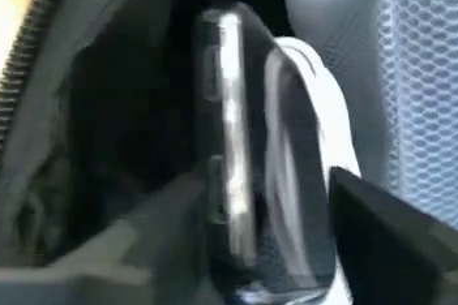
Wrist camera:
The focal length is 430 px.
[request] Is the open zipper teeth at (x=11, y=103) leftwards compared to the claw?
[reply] yep
